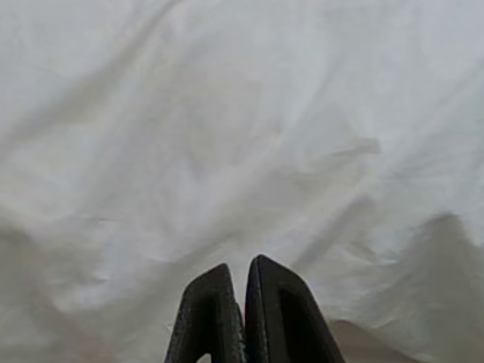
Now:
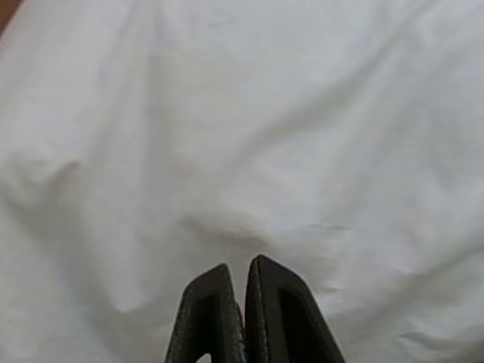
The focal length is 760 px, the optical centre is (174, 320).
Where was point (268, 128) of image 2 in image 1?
[25, 123]
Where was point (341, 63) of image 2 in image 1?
[95, 56]
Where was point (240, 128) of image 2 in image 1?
[0, 124]
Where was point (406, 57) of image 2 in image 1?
[157, 48]
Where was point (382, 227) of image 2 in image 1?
[141, 217]
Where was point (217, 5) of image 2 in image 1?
out of view
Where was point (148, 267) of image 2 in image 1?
out of view
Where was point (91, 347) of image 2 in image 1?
out of view
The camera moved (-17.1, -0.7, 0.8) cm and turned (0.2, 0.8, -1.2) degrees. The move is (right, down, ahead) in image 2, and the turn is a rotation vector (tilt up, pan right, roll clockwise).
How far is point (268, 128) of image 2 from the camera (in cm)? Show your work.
In image 1: (25, 123)
Lens distortion: small
With the camera's turn undone = (25, 123) rotated by (-0.2, -0.8, 1.2) degrees = (18, 122)
Parallax in x = 18 - 268 = -250 px
Pixels from centre = 18 - 174 = -156 px
Depth = (focal length * move right - pixels from centre * move ahead) / parallax = (760 * (-17.1) - (-156) * 0.8) / (-250) = (-12996 - (-124.8)) / (-250) = -12871.2 / (-250) = 51.5 cm
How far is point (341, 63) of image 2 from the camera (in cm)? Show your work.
In image 1: (95, 56)
Lens distortion: small
With the camera's turn undone = (95, 56) rotated by (-0.2, -0.8, 1.2) degrees = (90, 57)
Parallax in x = 90 - 341 = -251 px
Pixels from centre = 90 - 174 = -84 px
Depth = (focal length * move right - pixels from centre * move ahead) / parallax = (760 * (-17.1) - (-84) * 0.8) / (-251) = (-12996 - (-67.2)) / (-251) = -12928.8 / (-251) = 51.5 cm
